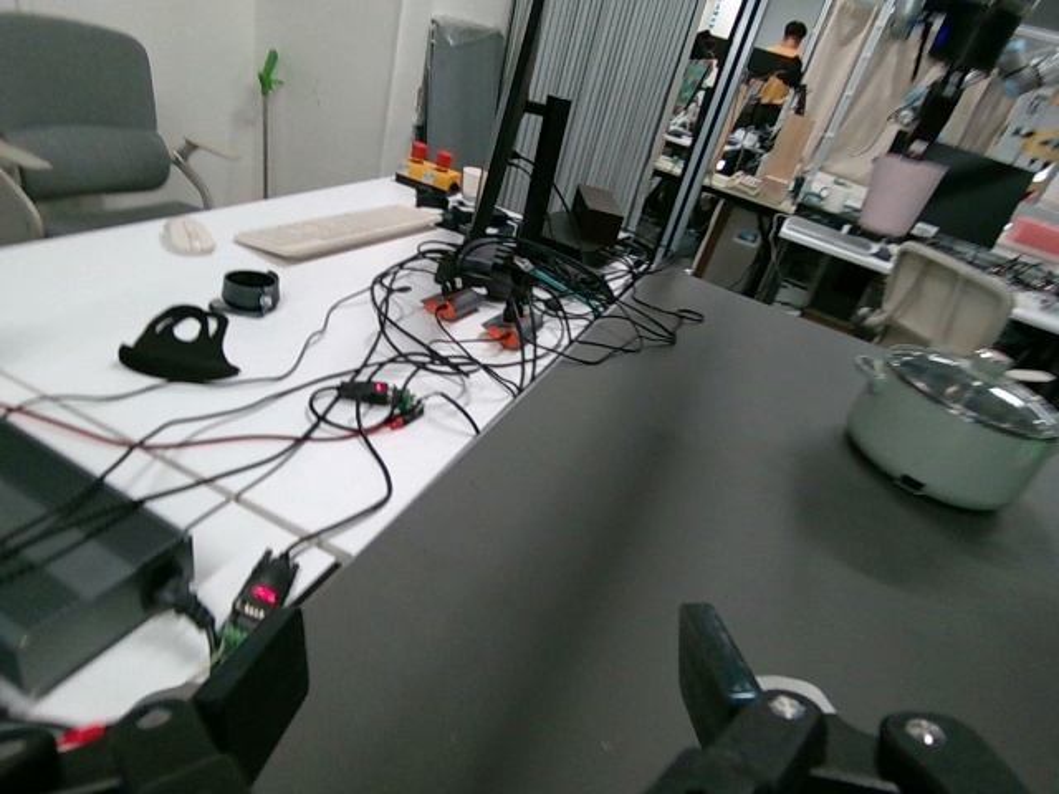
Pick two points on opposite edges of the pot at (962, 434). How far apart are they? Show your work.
Real span ≈ 21.0 cm
Edges: (948, 503), (957, 356)
Span in the image = √((957 − 948)² + (503 − 356)²) = 147 px
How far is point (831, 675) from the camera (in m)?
0.572
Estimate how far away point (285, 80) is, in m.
2.366
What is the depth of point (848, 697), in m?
0.555
